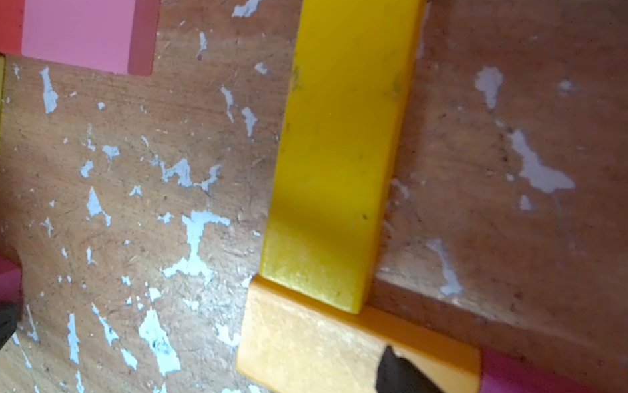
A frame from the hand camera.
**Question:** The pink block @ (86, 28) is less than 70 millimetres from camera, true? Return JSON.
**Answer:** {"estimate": false}

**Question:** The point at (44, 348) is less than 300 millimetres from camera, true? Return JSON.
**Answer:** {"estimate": true}

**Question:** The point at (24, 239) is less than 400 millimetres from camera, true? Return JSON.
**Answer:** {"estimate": true}

